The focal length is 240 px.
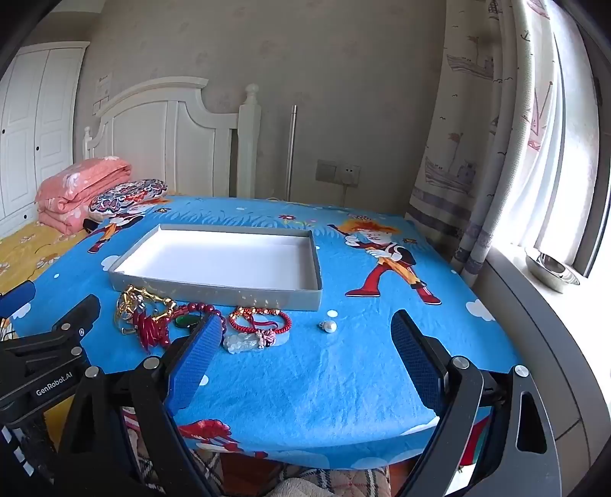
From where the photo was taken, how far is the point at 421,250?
1.568ft

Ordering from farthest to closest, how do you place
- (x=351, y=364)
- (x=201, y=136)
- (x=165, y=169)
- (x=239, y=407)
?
(x=165, y=169)
(x=201, y=136)
(x=351, y=364)
(x=239, y=407)

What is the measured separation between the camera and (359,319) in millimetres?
274

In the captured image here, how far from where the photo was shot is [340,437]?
0.146m

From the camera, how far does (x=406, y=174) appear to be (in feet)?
2.823

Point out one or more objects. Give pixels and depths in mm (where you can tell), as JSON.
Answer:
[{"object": "metal bowl", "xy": [552, 268]}, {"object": "curtain", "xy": [497, 153], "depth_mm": 316}, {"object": "red cord bracelet", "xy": [260, 321]}, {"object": "pearl", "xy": [329, 326], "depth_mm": 249}, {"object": "clear crystal charm", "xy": [244, 341]}]

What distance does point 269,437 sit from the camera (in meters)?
0.142

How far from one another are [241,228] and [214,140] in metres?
0.738

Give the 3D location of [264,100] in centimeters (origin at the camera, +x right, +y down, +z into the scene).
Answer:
(-18.0, -64.4, 83.7)

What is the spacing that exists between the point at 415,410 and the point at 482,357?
0.428ft

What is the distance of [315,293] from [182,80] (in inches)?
45.19

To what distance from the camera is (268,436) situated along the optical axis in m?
0.143

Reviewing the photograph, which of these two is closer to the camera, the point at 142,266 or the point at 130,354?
the point at 130,354

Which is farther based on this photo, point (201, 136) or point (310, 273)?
point (201, 136)

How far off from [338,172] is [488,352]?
0.840 m

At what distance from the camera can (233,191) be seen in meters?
1.003

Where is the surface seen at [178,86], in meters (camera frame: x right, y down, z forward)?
(-0.624, -0.802, 0.799)

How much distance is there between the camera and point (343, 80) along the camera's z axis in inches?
29.34
